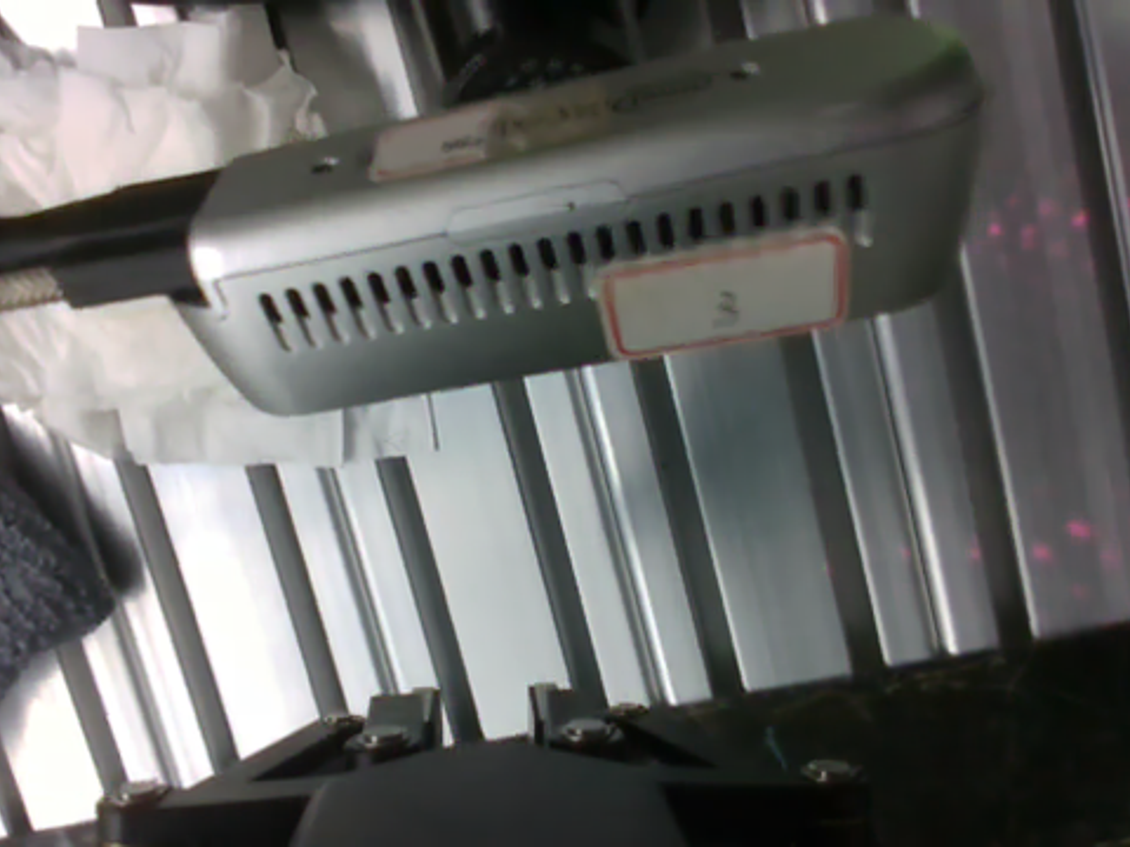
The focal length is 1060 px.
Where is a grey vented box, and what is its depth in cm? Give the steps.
Pixel: (406, 245)
Endpoints: (205, 296), (975, 146)
Span in pixels = sqrt((975 - 205)^2 + (296 - 146)^2) = 784 px
True span ≈ 7.6 cm
Depth = focal length * true span / span in pixels = 1060 * 7.6 / 784 = 10.3 cm
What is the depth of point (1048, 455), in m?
0.284
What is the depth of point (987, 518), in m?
0.289
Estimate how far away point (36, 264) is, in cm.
11.2
